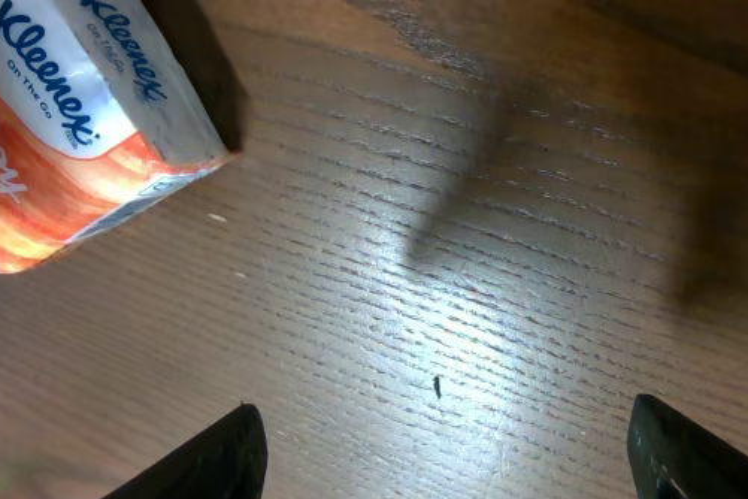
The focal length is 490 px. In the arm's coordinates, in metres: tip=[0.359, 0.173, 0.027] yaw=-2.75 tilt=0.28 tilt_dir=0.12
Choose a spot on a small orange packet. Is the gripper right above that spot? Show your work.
Small orange packet: pixel (91, 135)
Spot straight below the gripper: (475, 349)
Offset right in the image ≈ -0.078 m
Offset up in the image ≈ 0.056 m
Image right, in the arm's axes = (cos(yaw), sin(yaw)) = (cos(-2.75), sin(-2.75)) = (-0.924, -0.382)
Image up, in the arm's axes = (-sin(yaw), cos(yaw)) = (0.382, -0.924)
Move = offset right · image right + offset up · image up = -0.078 · (-0.924, -0.382) + 0.056 · (0.382, -0.924) = (0.093, -0.022) m
Target = tip + move = (0.359, 0.173) + (0.093, -0.022) = (0.452, 0.151) m
Length of the move = √(0.093² + (-0.022)²) = 0.096 m
Lined up (within 0.02 m)? 0.096 ≥ 0.02, so no
